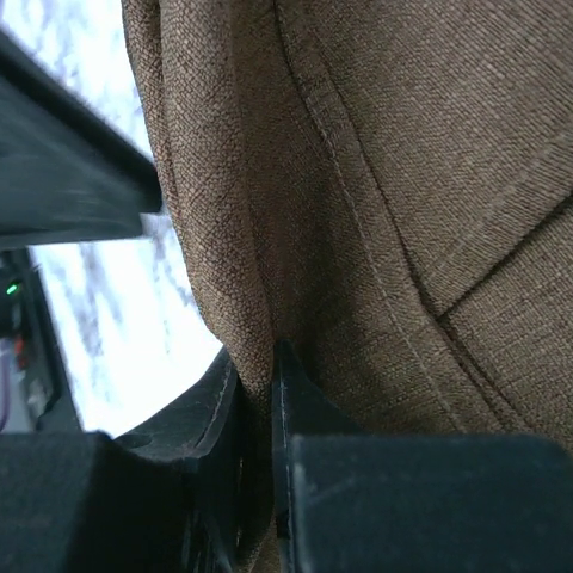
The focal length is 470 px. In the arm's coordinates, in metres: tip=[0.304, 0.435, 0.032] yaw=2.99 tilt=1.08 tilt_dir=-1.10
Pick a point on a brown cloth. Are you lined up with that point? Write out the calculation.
Brown cloth: at (411, 185)
Going straight down, the gripper lands at: (293, 344)
Offset right in the picture ≈ 0.048 m
Offset up in the picture ≈ 0.047 m
Picture right, in the arm's axes = (cos(yaw), sin(yaw)) = (cos(2.99), sin(2.99)) = (-0.989, 0.151)
Picture up, in the arm's axes = (-sin(yaw), cos(yaw)) = (-0.151, -0.989)
Move = offset right × picture right + offset up × picture up = 0.048 × (-0.989, 0.151) + 0.047 × (-0.151, -0.989) = (-0.055, -0.039) m
New position = tip + move = (0.304, 0.435) + (-0.055, -0.039) = (0.249, 0.396) m
Distance to move = √((-0.055)² + (-0.039)²) = 0.067 m
Lined up (within 0.02 m)? 0.067 ≥ 0.02, so no
